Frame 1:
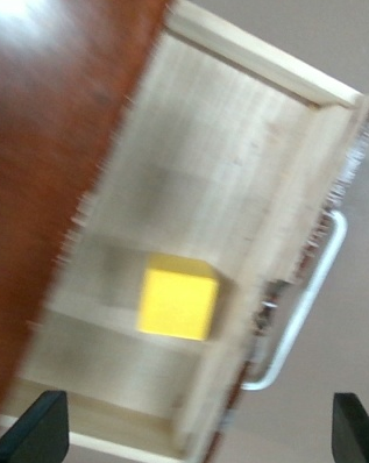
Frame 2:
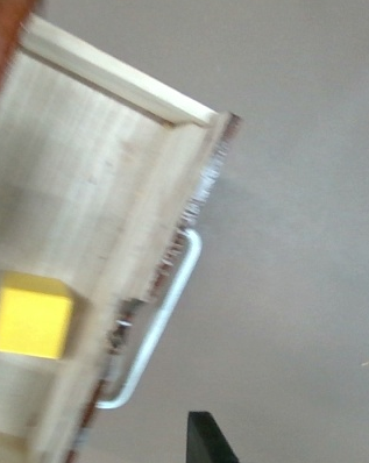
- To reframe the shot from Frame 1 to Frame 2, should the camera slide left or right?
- Right
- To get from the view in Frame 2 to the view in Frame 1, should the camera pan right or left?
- Left
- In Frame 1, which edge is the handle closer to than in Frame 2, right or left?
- Right
